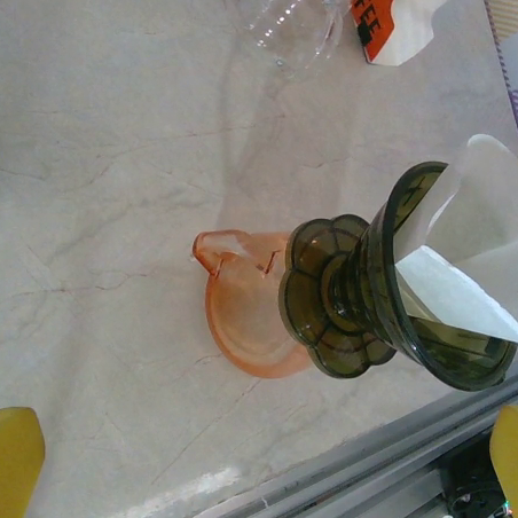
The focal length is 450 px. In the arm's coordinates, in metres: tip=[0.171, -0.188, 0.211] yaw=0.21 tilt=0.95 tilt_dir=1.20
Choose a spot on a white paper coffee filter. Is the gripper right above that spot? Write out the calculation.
White paper coffee filter: pixel (499, 265)
Where the gripper would land: (47, 410)
Gap right in the image ≈ 0.156 m
Gap up in the image ≈ 0.066 m
Image right, in the arm's axes = (cos(yaw), sin(yaw)) = (cos(0.21), sin(0.21)) = (0.978, 0.208)
Image up, in the arm's axes = (-sin(yaw), cos(yaw)) = (-0.208, 0.978)
Move = gap right × image right + gap up × image up = 0.156 × (0.978, 0.208) + 0.066 × (-0.208, 0.978) = (0.139, 0.097) m
Target = tip + move = (0.171, -0.188) + (0.139, 0.097) = (0.310, -0.091) m
Distance to move = √(0.139² + 0.097²) = 0.169 m
Lined up (within 0.02 m)? 0.169 ≥ 0.02, so no
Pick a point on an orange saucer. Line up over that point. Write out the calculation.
Orange saucer: pixel (241, 316)
Where the gripper would land: (47, 410)
Gap right in the image ≈ 0.114 m
Gap up in the image ≈ 0.060 m
Image right, in the arm's axes = (cos(yaw), sin(yaw)) = (cos(0.21), sin(0.21)) = (0.978, 0.208)
Image up, in the arm's axes = (-sin(yaw), cos(yaw)) = (-0.208, 0.978)
Move = gap right × image right + gap up × image up = 0.114 × (0.978, 0.208) + 0.060 × (-0.208, 0.978) = (0.099, 0.082) m
Target = tip + move = (0.171, -0.188) + (0.099, 0.082) = (0.270, -0.106) m
Distance to move = √(0.099² + 0.082²) = 0.129 m
Already lined up (within 0.02 m)? 0.129 ≥ 0.02, so no
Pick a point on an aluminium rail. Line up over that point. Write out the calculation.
Aluminium rail: pixel (418, 465)
Where the gripper would land: (47, 410)
Gap right in the image ≈ 0.319 m
Gap up in the image ≈ -0.056 m
Image right, in the arm's axes = (cos(yaw), sin(yaw)) = (cos(0.21), sin(0.21)) = (0.978, 0.208)
Image up, in the arm's axes = (-sin(yaw), cos(yaw)) = (-0.208, 0.978)
Move = gap right × image right + gap up × image up = 0.319 × (0.978, 0.208) + (-0.056) × (-0.208, 0.978) = (0.324, 0.012) m
Target = tip + move = (0.171, -0.188) + (0.324, 0.012) = (0.495, -0.176) m
Distance to move = √(0.324² + 0.012²) = 0.324 m
Already lined up (within 0.02 m)? 0.324 ≥ 0.02, so no
